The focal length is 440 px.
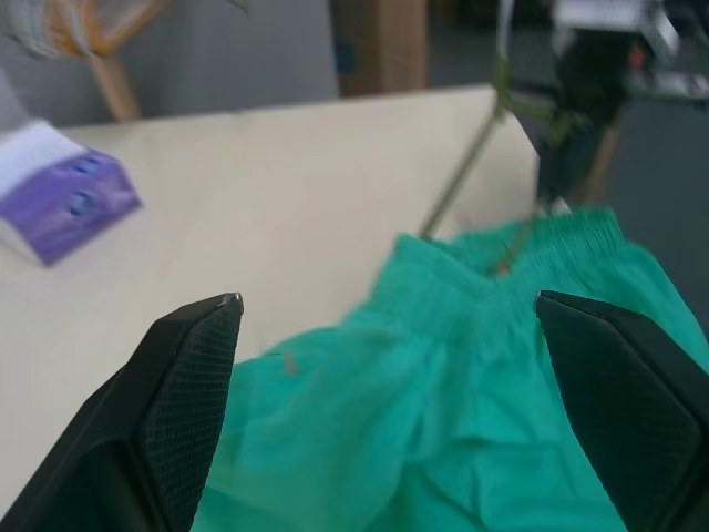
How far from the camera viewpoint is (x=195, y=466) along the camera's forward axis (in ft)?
0.24

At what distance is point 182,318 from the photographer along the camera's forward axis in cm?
8.1

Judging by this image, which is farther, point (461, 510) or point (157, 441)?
point (461, 510)

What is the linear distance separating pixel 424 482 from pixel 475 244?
0.17 metres

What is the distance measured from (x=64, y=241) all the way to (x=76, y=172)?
0.230 feet

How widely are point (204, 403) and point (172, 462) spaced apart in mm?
14

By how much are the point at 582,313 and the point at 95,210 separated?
486mm

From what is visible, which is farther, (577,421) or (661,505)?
(577,421)

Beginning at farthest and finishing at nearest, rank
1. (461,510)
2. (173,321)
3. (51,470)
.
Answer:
(461,510) > (173,321) > (51,470)

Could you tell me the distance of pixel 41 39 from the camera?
1.670ft

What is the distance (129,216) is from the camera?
0.47 meters

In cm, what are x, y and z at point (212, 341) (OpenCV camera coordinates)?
(-2.7, 1.4, 8.3)

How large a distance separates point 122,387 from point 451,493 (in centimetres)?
19.6

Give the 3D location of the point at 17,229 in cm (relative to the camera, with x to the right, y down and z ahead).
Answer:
(-31.2, -3.5, 39.7)

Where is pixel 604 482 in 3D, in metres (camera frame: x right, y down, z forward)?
(0.045, 0.039, 0.078)

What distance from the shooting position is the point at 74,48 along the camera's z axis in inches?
20.32

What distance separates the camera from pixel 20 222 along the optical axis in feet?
1.30

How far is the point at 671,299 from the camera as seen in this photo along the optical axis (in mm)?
252

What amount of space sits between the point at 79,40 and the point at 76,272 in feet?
0.97

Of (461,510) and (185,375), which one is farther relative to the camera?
(461,510)

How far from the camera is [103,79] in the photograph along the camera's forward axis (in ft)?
2.13

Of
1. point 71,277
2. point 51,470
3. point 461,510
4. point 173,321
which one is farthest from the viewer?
point 71,277

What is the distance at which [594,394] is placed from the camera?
0.260 feet
